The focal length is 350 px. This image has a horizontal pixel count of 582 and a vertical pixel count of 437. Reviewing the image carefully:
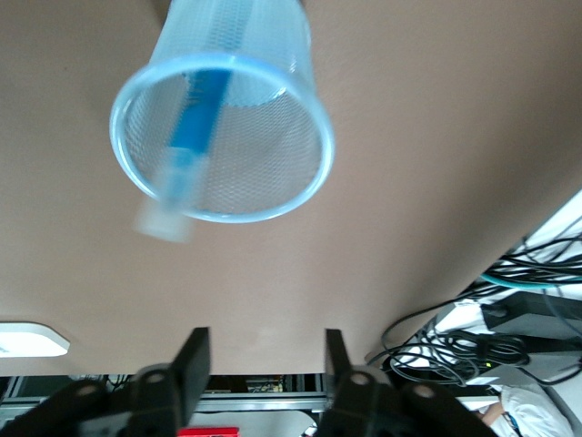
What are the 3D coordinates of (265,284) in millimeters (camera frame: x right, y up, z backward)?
(-35, -82, -451)

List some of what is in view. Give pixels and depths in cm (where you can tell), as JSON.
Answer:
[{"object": "blue marker", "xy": [196, 119], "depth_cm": 14.7}, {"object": "pale blue cup", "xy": [222, 136]}]

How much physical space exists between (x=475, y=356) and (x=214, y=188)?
63.0cm

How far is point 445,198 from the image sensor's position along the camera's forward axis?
12.65 inches

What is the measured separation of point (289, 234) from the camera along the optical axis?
360mm

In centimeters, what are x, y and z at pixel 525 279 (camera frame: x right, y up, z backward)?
(29.9, -7.7, -45.0)

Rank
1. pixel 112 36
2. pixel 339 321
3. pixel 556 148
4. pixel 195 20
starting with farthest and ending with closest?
pixel 339 321 > pixel 556 148 > pixel 112 36 > pixel 195 20

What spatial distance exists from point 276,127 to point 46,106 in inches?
6.05

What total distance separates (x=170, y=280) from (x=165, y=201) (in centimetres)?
30.0

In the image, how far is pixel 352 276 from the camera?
438mm

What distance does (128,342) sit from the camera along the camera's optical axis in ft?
2.004

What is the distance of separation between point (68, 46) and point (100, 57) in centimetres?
1.6

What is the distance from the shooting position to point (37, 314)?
49.5 centimetres

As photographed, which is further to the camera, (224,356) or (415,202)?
(224,356)

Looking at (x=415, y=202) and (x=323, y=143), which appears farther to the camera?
(x=415, y=202)

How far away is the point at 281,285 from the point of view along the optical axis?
45.2 centimetres

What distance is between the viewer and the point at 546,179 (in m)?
0.306

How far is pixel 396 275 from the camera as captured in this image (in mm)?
437
